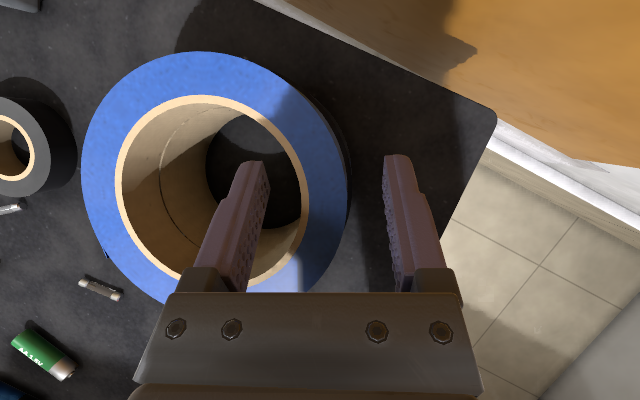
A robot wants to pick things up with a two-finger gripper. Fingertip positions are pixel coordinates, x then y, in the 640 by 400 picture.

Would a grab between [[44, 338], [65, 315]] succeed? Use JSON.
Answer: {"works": false, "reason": "finger_hits_object"}

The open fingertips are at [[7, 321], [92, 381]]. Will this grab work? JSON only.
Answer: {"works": true}

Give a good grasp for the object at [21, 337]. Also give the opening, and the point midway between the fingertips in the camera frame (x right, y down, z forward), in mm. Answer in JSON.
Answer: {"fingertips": [[8, 318], [94, 380]], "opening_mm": 83, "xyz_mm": [-216, 121, 241]}

